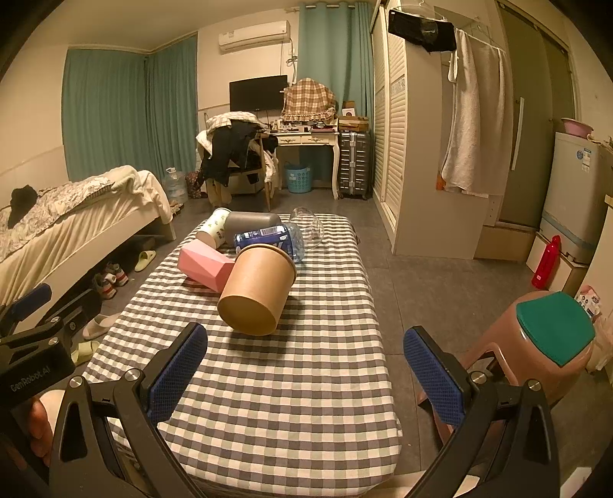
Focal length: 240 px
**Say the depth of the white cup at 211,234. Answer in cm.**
43.2 cm.

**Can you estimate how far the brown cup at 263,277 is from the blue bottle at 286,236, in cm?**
12.5 cm.

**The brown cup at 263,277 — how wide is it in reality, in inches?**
2.9 in.

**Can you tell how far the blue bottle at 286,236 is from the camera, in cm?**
37.5 cm.

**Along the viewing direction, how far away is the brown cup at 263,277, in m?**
0.264 m.

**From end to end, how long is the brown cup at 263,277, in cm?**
11.7 cm.

